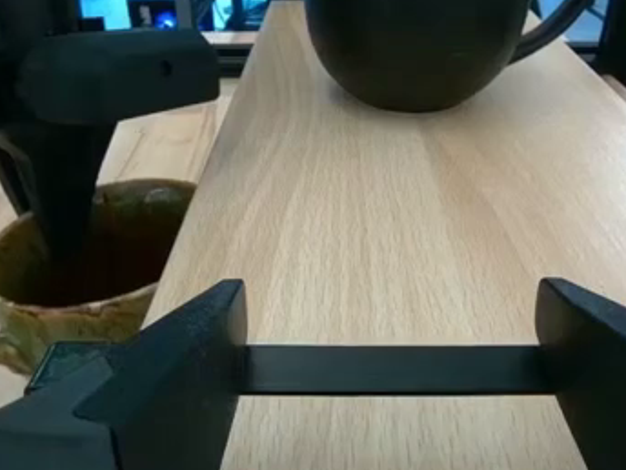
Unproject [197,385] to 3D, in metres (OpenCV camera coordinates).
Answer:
(-0.016, 0.020, 0.081)

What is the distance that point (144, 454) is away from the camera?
6.6 cm

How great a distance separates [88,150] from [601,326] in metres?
0.227

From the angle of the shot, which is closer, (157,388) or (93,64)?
(157,388)

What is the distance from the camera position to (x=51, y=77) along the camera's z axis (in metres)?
0.214

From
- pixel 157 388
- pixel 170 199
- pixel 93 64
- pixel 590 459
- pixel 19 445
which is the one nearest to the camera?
pixel 19 445

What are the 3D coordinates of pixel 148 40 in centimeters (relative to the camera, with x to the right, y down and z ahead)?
(-6.3, -7.5, 22.5)

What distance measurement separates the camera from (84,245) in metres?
0.289

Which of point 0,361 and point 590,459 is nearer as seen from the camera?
point 590,459

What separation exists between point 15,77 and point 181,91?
0.199 ft

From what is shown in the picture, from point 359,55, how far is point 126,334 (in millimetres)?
159

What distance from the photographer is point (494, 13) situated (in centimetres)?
25.2

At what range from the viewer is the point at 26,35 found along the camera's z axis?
21.5 centimetres

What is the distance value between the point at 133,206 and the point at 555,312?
245mm

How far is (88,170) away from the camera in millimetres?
261

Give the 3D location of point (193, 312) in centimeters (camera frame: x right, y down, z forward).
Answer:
(-1.8, 1.2, 9.2)

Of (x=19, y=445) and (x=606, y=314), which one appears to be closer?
(x=19, y=445)

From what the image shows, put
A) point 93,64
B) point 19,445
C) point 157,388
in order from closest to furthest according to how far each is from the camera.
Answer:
point 19,445
point 157,388
point 93,64

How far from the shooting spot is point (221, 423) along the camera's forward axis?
9.2 cm

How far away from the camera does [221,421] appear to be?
9.2 cm

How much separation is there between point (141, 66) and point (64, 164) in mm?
60

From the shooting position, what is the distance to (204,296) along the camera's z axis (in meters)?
0.099

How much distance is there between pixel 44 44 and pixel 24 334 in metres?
0.110
